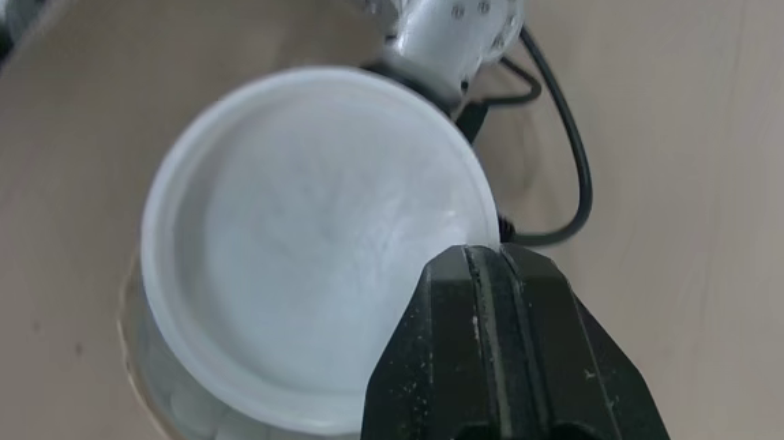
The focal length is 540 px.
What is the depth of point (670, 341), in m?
0.311
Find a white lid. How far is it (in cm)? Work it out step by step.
Pixel: (302, 206)
Edge pixels: (196, 379), (413, 93)
Size in pixels = √((413 − 196)² + (379 − 93)²) = 359 px
Real size ≈ 6.7 cm
Depth = focal length × real size ÷ size in pixels = 540 × 6.7 ÷ 359 = 10.1 cm
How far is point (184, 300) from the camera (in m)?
0.094
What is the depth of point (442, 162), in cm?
10.8
